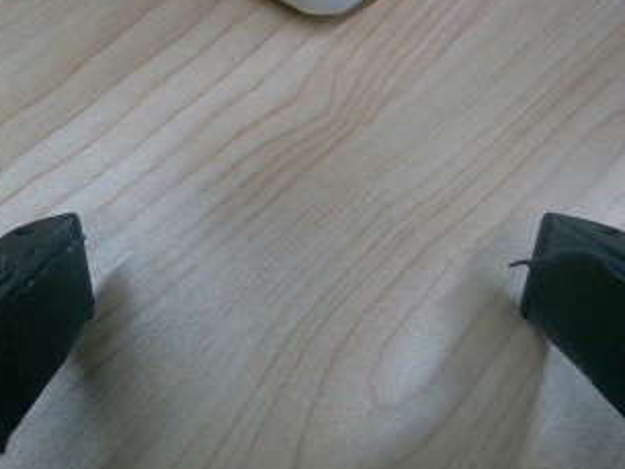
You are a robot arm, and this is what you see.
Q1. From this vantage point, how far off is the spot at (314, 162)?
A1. Maybe 11.9 cm.

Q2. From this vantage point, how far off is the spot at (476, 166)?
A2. Maybe 12.1 cm.

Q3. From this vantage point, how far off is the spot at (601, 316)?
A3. Maybe 7.4 cm.

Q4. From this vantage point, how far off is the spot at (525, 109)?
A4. Maybe 12.9 cm.

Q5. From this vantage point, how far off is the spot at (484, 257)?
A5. Maybe 11.1 cm.

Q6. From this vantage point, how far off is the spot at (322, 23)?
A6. Maybe 13.8 cm.

